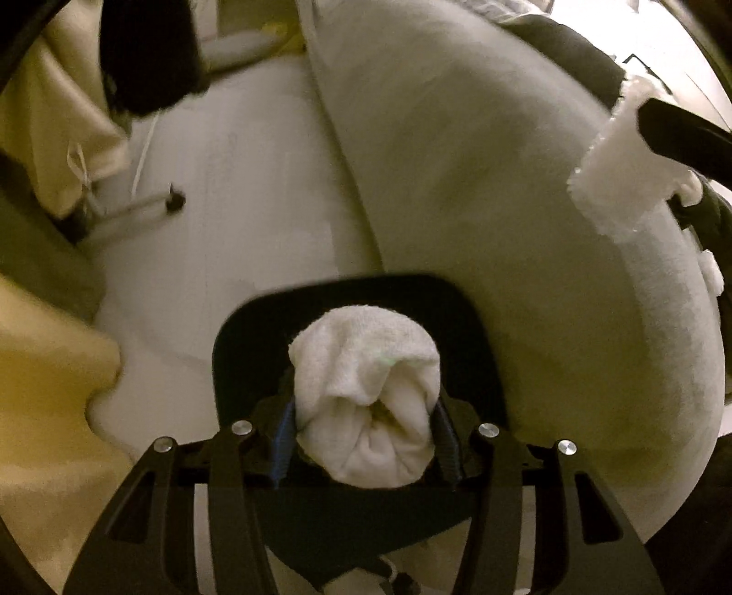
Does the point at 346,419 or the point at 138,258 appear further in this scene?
the point at 138,258

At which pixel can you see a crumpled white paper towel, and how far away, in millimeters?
[366,403], 85 millimeters

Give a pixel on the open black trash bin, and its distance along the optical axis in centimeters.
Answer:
[348,298], 21.1 centimeters

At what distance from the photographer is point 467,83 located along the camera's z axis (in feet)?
0.675

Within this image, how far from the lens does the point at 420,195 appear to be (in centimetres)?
30.5

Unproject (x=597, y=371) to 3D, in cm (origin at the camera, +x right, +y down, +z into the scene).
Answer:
(16.1, 4.8, 14.0)

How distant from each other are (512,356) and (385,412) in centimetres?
16.8

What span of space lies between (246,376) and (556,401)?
0.233m

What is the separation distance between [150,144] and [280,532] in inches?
35.96

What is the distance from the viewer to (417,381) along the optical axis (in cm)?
9.0

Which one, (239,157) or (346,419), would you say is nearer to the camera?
(346,419)

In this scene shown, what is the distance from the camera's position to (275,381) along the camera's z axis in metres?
0.185

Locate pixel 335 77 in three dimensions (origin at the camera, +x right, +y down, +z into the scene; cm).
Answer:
(-6.7, -51.9, 49.2)

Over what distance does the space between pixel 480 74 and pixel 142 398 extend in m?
0.677

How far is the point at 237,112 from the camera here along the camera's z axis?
0.627 m

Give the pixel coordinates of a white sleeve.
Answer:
(622, 160)

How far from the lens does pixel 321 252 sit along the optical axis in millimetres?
528

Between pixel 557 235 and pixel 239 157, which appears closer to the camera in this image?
pixel 557 235

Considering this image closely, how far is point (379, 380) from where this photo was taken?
86 millimetres

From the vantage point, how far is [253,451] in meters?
0.068
